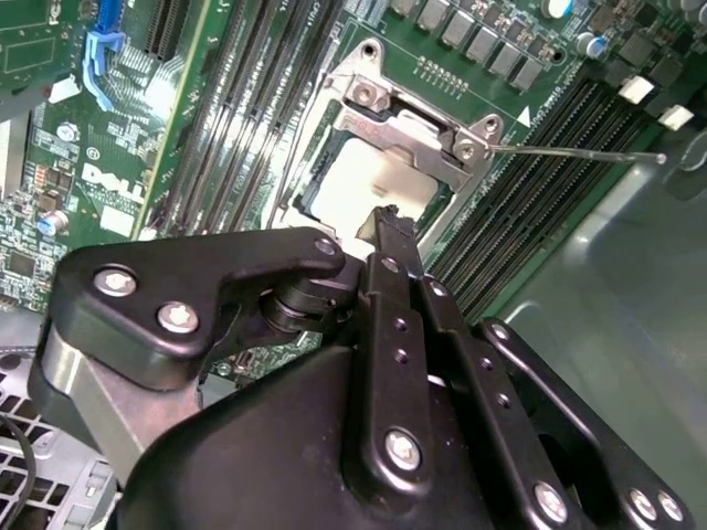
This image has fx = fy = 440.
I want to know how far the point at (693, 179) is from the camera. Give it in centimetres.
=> 16.1 centimetres
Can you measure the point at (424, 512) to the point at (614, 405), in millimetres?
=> 118 millimetres
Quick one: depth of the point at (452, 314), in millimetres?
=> 115 millimetres
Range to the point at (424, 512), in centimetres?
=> 6.3 centimetres
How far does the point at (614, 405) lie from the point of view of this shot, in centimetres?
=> 14.9 centimetres
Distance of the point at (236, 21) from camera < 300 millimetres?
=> Yes
